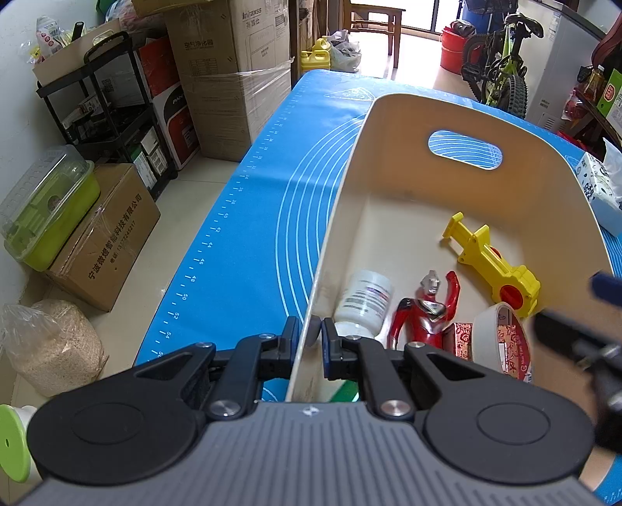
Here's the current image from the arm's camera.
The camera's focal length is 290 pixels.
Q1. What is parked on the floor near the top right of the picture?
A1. A bicycle

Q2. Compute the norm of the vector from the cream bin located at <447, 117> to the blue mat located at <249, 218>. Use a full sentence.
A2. As the crow flies, the cream bin located at <447, 117> to the blue mat located at <249, 218> is 21.8cm.

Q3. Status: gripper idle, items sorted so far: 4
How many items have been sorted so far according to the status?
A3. 4 items

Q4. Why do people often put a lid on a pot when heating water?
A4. A lid keeps the heat in, so the water boils sooner.

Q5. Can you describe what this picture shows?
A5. A black gripper reaches over a cream plastic bin holding a few small items, set on a blue mat in a cluttered room with cardboard boxes.

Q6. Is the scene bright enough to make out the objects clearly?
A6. Yes, the room is well lit and the objects are easy to see.

